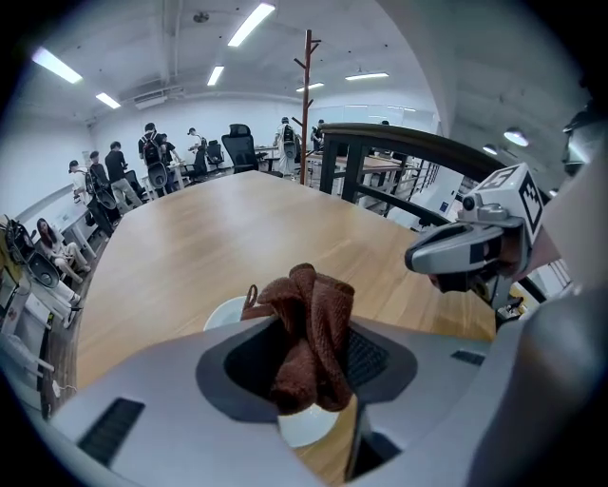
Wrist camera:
* **the plate camera range:** 0.157 meters
* **pixel <233, 179> z-depth:** 0.682 meters
* **estimated depth of pixel <335, 323>:** 0.072 meters
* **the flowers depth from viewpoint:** flowers not visible
* **cloth (x, y):** <309, 333>
